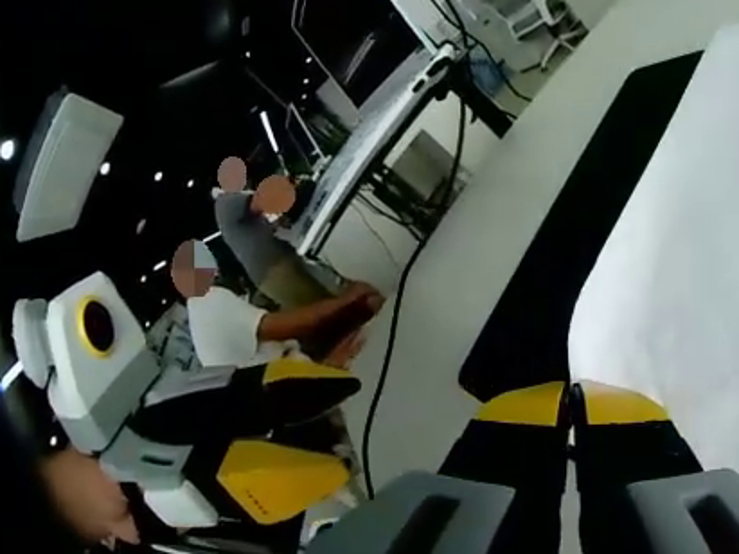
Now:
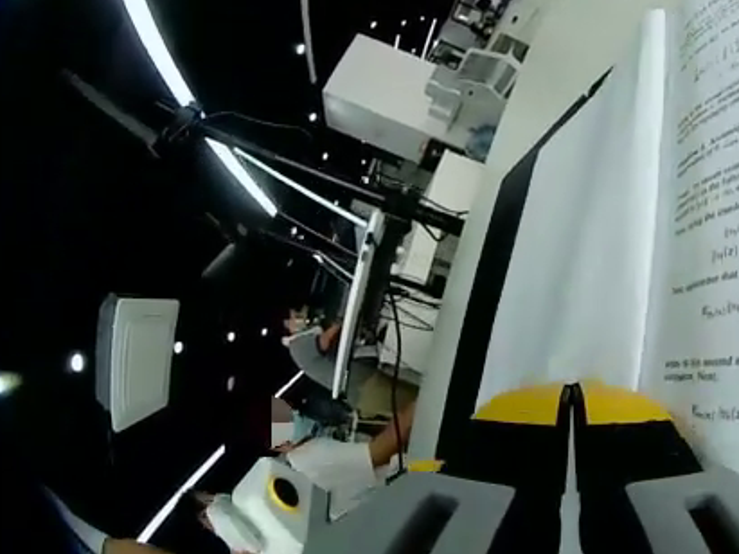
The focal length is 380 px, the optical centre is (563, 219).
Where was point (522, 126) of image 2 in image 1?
[659, 35]
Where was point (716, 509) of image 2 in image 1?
on the gripper
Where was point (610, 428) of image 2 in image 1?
on the gripper
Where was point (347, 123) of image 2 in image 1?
hidden
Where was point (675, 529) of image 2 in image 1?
on the gripper
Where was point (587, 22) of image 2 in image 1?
out of view
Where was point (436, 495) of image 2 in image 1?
on the gripper
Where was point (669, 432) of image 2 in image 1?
on the gripper
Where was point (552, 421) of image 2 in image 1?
on the gripper
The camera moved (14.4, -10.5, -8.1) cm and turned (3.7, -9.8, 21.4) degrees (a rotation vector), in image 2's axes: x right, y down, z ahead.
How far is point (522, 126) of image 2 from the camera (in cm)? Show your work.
Same point in image 1: (659, 35)
Lens distortion: too large to triangulate
Depth by eye ≈ 46.1 cm
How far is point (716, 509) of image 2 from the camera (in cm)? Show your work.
Same point in image 1: it moves with the camera, so can't triangulate
Depth by eye ≈ 5.0 cm
